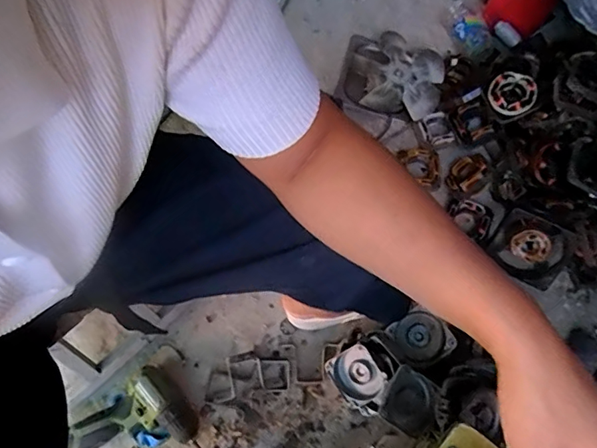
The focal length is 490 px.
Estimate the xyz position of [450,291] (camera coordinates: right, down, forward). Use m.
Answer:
(0.098, 0.044, 0.317)

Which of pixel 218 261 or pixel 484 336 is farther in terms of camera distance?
pixel 218 261

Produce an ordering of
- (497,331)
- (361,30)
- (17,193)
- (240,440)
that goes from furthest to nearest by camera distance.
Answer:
(361,30)
(240,440)
(497,331)
(17,193)

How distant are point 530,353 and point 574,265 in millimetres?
642

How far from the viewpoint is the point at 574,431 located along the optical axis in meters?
0.277

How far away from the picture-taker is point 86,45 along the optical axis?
0.729ft

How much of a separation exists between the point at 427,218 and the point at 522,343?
95 millimetres

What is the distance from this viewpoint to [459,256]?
31.4cm

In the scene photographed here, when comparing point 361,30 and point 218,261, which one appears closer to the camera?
point 218,261

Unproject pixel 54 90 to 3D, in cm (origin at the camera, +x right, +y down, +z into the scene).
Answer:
(-10.6, -5.8, 21.2)

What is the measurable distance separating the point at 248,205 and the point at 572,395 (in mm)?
297

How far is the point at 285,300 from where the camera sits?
0.811 m

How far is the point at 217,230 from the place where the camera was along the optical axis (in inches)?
18.93

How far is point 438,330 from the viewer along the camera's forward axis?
76.3 cm

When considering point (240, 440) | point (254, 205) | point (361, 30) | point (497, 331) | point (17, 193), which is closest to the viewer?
point (17, 193)

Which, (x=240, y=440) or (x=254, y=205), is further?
(x=240, y=440)

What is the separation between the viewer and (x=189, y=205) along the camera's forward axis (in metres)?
0.493

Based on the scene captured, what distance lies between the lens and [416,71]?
0.949 metres

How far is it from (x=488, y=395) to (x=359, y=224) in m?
0.439

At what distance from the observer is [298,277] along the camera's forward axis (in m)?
0.457

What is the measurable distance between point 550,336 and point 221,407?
24.90 inches

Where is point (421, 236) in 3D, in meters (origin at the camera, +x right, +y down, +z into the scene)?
(0.082, 0.008, 0.325)

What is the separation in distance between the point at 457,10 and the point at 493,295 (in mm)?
929
